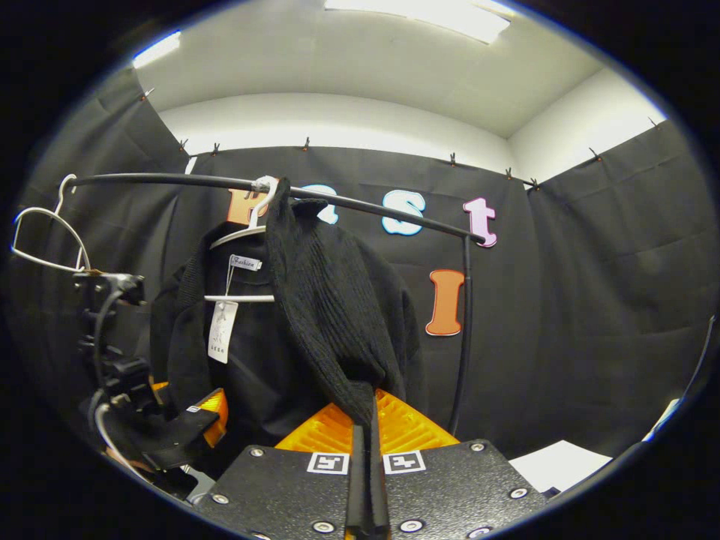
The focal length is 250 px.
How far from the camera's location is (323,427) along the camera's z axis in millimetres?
92

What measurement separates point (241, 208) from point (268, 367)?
1.03m

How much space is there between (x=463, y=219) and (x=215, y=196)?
4.298ft

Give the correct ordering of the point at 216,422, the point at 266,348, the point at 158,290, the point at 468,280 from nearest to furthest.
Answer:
the point at 216,422 < the point at 266,348 < the point at 468,280 < the point at 158,290

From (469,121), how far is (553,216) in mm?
1693

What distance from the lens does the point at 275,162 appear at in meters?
1.13

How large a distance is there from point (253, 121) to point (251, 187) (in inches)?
64.22

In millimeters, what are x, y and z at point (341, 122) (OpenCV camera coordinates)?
(-139, -1274, 1504)

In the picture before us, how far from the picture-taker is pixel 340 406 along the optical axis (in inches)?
4.23

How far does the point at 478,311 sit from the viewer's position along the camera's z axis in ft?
3.33

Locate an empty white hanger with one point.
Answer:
(47, 240)

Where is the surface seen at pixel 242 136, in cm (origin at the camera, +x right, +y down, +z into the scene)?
(-82.3, -107.7, 129.4)

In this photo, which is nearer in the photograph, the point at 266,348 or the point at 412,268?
the point at 266,348

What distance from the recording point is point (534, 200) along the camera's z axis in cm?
121.6

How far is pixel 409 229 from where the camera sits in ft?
3.65

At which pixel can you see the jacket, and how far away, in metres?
[328,300], 0.164 metres

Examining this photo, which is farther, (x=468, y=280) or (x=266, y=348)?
(x=468, y=280)

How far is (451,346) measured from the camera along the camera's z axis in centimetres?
96.7

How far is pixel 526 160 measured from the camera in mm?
1793

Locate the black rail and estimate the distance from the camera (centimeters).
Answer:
(366, 206), 38.6 centimeters
